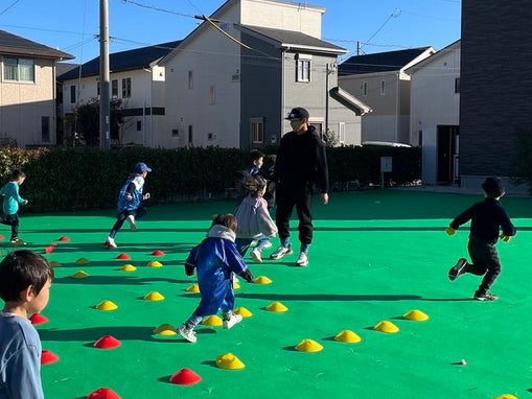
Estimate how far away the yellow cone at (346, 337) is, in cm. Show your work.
Opposite edges: (334, 337), (360, 338)
Actual size: about 22.9 cm
Size in the image = sqrt((360 - 334)^2 + (338 - 337)^2) = 26 px
Focal length: about 700 px
Distance from the camera = focal length * actual size / size in the image = 700 * 22.9 / 26 = 616.5 cm
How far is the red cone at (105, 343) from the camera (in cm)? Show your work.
Opposite edges: (94, 345), (120, 343)
Actual size: about 22.4 cm
Size in the image = sqrt((120 - 94)^2 + (345 - 343)^2) = 26 px
Distance from the camera = focal length * actual size / size in the image = 700 * 22.4 / 26 = 603.1 cm
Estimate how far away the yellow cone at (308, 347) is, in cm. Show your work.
Opposite edges: (294, 346), (323, 349)
Actual size: about 23.4 cm
Size in the image = sqrt((323 - 294)^2 + (349 - 346)^2) = 29 px
Distance from the camera = focal length * actual size / size in the image = 700 * 23.4 / 29 = 564.8 cm
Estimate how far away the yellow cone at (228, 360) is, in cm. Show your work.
Opposite edges: (215, 364), (244, 364)
Actual size: about 21.9 cm
Size in the image = 244 - 215 = 29 px
Distance from the camera = focal length * actual size / size in the image = 700 * 21.9 / 29 = 528.6 cm
